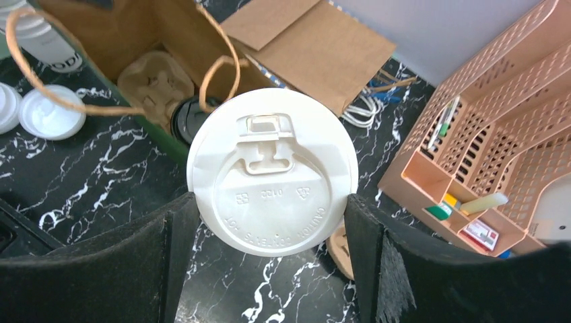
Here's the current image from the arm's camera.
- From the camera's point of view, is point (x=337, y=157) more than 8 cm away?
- yes
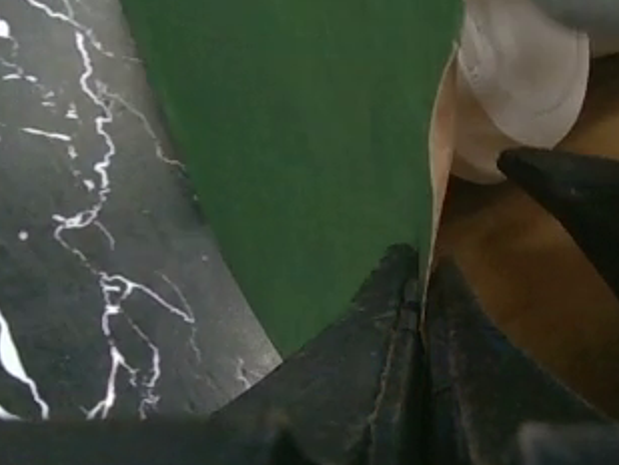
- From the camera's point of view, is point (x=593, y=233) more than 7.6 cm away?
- yes
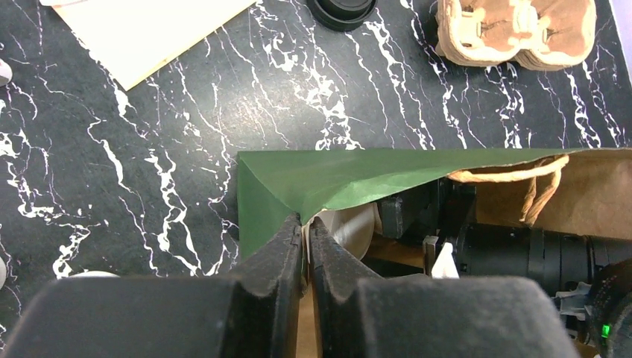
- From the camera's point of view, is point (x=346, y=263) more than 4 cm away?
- yes
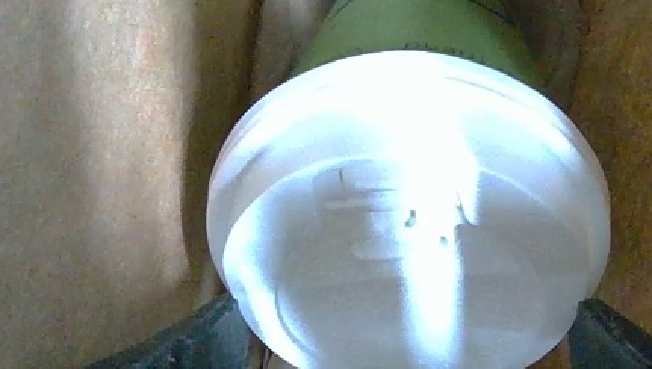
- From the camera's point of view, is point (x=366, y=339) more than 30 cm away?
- no
